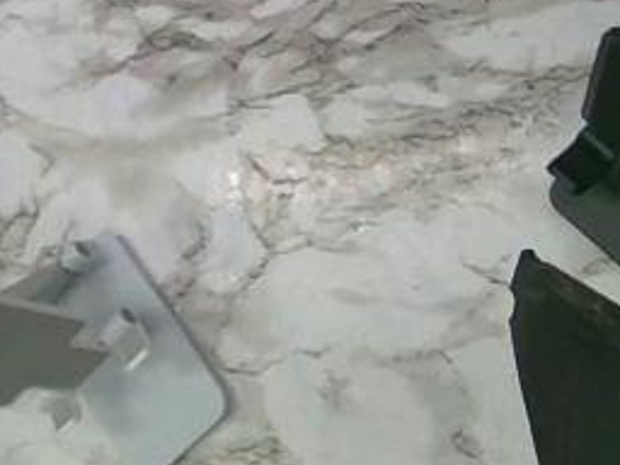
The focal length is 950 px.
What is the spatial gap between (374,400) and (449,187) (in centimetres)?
9.7

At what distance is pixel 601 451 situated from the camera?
10.9 centimetres

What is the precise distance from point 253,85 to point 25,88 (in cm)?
13.9

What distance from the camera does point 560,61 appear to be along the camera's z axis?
384mm

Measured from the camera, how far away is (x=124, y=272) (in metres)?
0.463

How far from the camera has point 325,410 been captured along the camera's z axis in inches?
16.82

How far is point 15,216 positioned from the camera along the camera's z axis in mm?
501

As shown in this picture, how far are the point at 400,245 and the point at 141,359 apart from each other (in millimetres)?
124

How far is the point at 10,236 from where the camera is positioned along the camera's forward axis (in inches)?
19.80

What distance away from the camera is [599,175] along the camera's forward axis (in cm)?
34.8

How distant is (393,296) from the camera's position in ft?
1.358

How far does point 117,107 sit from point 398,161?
0.499 feet

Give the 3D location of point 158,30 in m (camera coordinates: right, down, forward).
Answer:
(-0.075, -0.101, 0.465)

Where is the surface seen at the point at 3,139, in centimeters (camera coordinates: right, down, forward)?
(-16.6, -5.1, 50.6)

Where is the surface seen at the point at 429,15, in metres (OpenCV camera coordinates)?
(0.051, -0.094, 0.407)

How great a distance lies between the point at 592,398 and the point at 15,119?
0.441 meters

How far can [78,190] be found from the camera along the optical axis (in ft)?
1.589

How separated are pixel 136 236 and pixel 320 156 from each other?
10.6 centimetres
